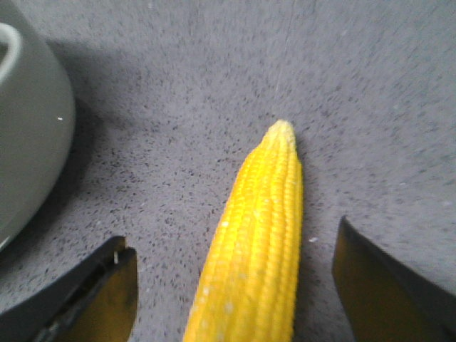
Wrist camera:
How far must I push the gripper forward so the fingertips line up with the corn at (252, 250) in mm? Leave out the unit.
54
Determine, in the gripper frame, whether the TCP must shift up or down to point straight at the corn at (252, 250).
down
